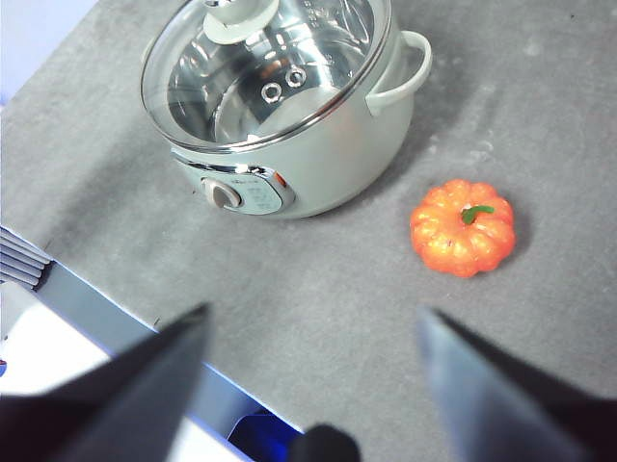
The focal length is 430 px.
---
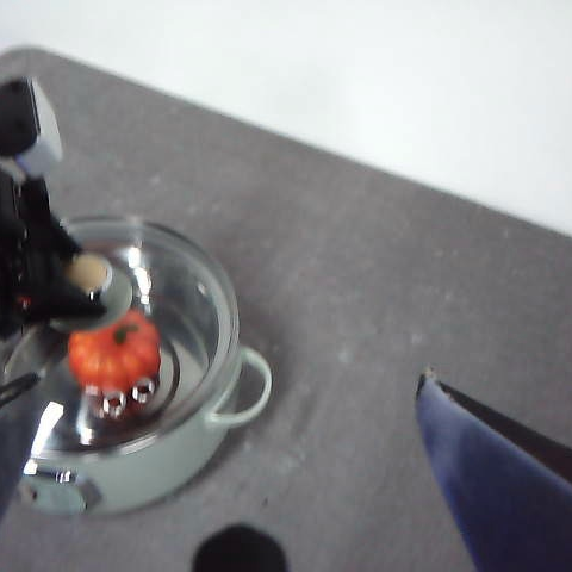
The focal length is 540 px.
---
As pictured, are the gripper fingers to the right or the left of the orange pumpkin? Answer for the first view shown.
Left.
